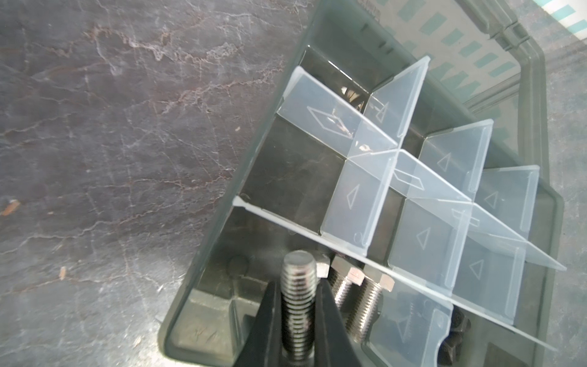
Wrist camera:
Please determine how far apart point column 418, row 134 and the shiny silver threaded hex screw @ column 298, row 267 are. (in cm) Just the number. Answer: 18.1
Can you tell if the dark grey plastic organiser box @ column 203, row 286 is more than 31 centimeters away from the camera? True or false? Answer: false
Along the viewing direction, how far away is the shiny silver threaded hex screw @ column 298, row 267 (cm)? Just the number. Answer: 8.4
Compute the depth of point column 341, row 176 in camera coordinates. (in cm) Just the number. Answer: 16.4
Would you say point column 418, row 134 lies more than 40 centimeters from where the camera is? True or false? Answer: false
